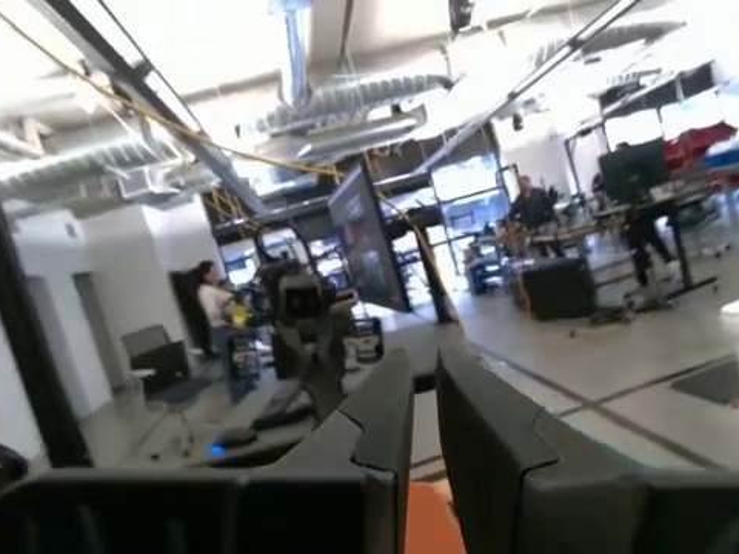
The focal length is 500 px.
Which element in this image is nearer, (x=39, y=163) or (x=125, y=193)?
(x=39, y=163)

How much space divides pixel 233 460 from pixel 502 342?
3.72m

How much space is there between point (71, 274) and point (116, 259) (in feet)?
1.53

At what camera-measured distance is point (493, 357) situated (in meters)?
4.28

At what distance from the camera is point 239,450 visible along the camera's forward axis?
1.24 meters

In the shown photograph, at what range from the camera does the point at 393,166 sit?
5.84m

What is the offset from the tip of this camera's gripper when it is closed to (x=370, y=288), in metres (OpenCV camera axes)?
(-0.010, 0.012, 1.242)

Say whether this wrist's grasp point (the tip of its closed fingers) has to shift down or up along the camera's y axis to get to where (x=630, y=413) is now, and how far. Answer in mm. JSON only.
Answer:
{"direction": "down", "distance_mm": 730}

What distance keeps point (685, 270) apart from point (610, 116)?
1.99 meters

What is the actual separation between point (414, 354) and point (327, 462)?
1297 millimetres

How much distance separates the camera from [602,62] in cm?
539.7

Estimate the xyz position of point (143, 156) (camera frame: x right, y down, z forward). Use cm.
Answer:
(-220.4, -118.3, 490.1)

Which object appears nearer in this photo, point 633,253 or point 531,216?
point 633,253

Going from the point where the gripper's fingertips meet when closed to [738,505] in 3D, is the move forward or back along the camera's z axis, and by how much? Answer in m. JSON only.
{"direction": "back", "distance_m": 0.074}

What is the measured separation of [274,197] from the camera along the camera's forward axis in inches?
217.56

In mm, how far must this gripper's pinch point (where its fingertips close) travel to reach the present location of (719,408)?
2999

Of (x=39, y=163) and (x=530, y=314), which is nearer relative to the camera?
(x=39, y=163)

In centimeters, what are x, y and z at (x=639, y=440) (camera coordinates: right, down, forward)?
(133.0, 80.6, 239.0)

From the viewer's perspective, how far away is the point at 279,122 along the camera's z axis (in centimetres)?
493.0

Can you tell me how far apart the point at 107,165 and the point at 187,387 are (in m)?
2.35

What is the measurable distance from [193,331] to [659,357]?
14.562 ft

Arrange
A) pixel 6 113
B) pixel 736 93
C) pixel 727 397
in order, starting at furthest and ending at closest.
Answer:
pixel 736 93, pixel 6 113, pixel 727 397

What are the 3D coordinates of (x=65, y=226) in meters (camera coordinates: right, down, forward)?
(-3.297, -0.544, 5.442)

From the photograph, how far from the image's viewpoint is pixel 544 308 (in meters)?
4.88

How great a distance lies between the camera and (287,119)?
492.0cm

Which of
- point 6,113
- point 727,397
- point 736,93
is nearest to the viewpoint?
point 727,397

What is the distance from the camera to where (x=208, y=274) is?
17.699ft
